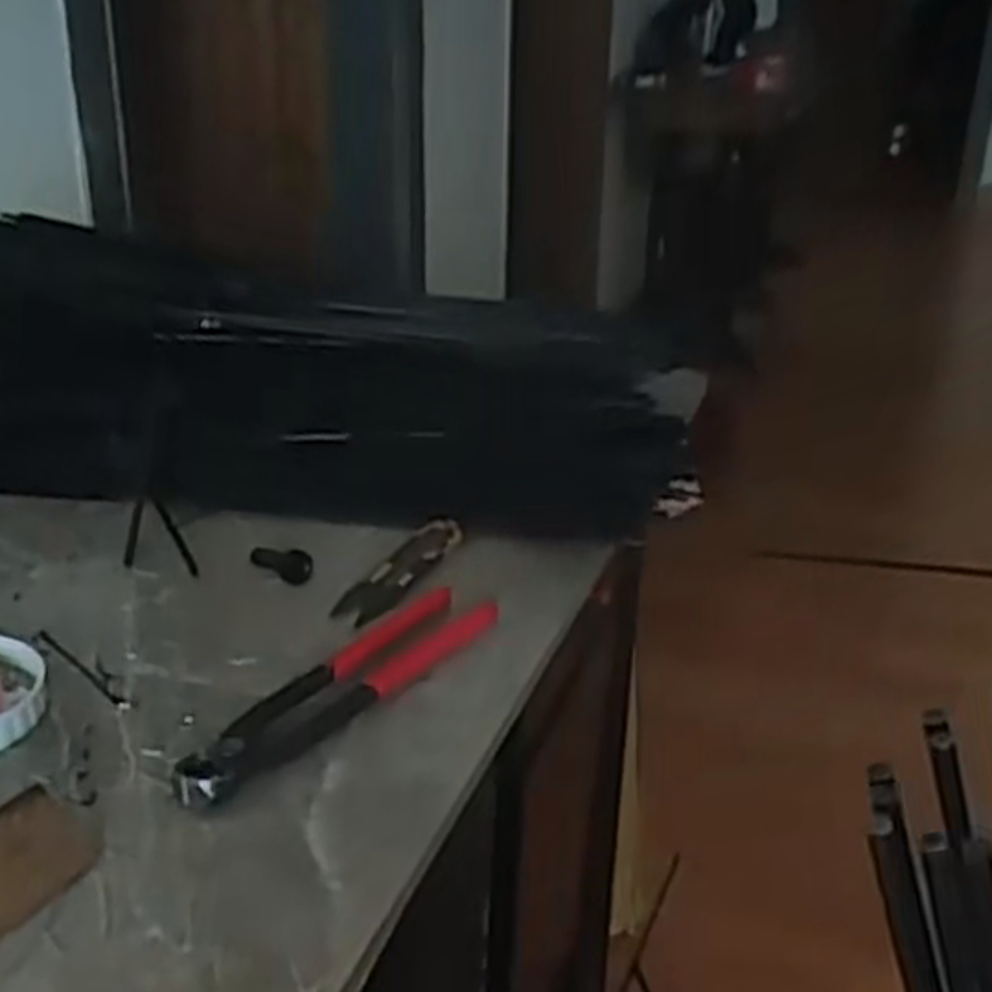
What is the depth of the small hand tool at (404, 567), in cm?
66.3
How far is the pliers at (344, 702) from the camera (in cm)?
55.5
